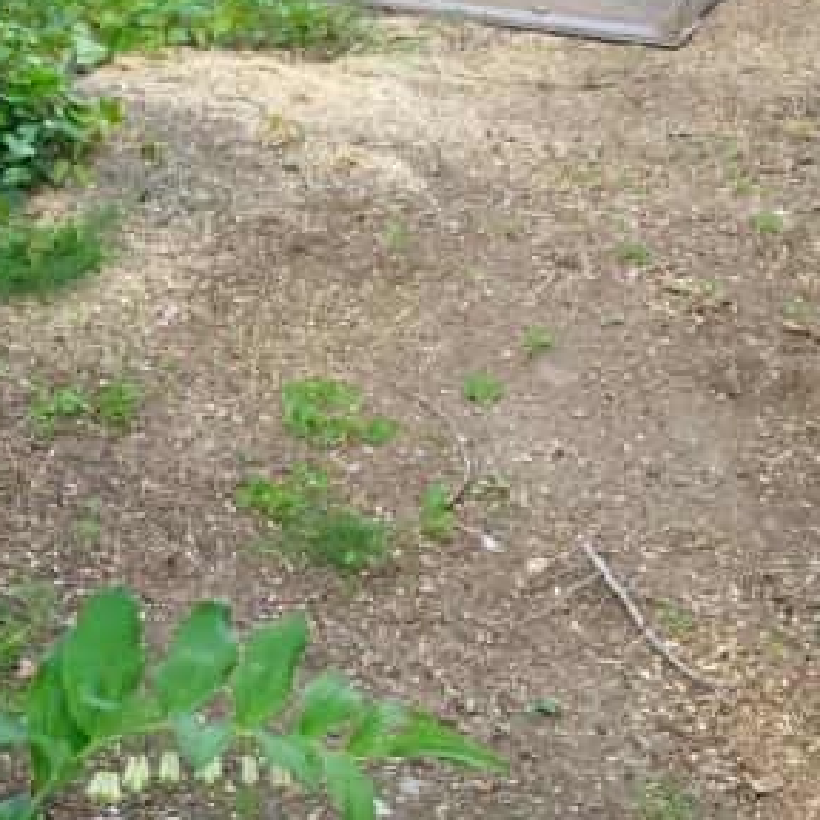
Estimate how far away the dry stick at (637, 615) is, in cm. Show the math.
Edge pixels: (578, 542), (711, 690)
Real span ≈ 30.1 cm
Span in the image = √((711 - 578)² + (690 - 542)²) = 199 px
Focal length ≈ 2100 px
Depth = focal length × real span / span in the image = 2100 × 30.1 / 199 = 317.6 cm
